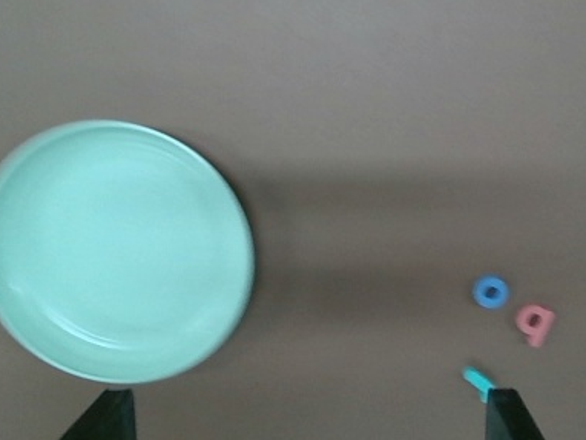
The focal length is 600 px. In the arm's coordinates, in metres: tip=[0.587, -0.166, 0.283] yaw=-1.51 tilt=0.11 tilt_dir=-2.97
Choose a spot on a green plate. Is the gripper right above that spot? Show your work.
Green plate: at (115, 242)
Where the gripper would land: (331, 182)
Gap right in the picture ~ -0.165 m
Gap up in the picture ~ -0.041 m
Picture right, in the arm's axes = (cos(yaw), sin(yaw)) = (cos(-1.51), sin(-1.51)) = (0.061, -0.998)
Picture up, in the arm's axes = (-sin(yaw), cos(yaw)) = (0.998, 0.061)
Move = gap right * picture right + gap up * picture up = -0.165 * (0.061, -0.998) + (-0.041) * (0.998, 0.061) = (-0.051, 0.162) m
Target = tip + move = (0.587, -0.166) + (-0.051, 0.162) = (0.536, -0.004) m
Length of the move = sqrt((-0.051)**2 + 0.162**2) = 0.170 m
Lined up (within 0.02 m)? 0.170 >= 0.02, so no
